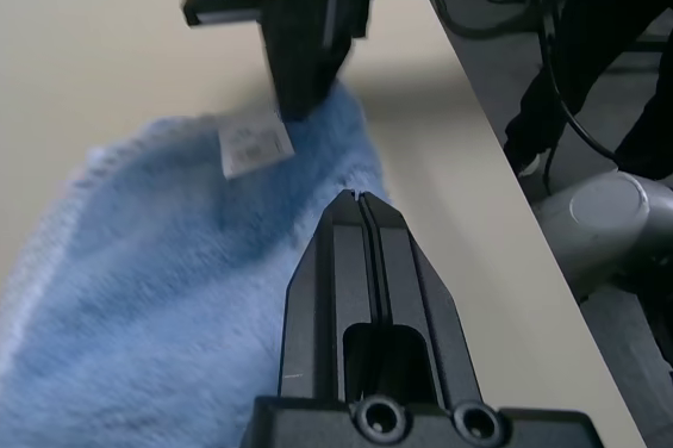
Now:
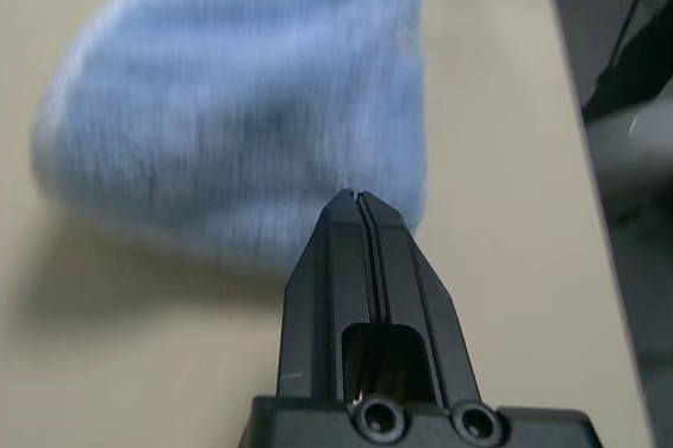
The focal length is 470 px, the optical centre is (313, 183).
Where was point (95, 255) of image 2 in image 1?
out of view
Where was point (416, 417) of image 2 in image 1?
on the gripper
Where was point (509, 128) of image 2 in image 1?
[487, 306]
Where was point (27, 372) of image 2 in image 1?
out of view
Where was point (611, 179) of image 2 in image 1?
[567, 264]
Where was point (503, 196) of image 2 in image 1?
[505, 399]
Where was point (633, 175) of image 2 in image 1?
[586, 257]
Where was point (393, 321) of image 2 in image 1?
on the gripper
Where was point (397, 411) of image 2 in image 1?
on the gripper
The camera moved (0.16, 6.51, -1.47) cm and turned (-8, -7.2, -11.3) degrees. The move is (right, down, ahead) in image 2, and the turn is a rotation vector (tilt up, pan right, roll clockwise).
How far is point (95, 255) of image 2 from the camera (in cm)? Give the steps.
Same point in image 1: out of view, so can't triangulate
Estimated depth ~ 15.8 cm
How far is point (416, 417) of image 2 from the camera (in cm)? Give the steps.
Same point in image 1: it moves with the camera, so can't triangulate
Estimated depth ~ 5.8 cm
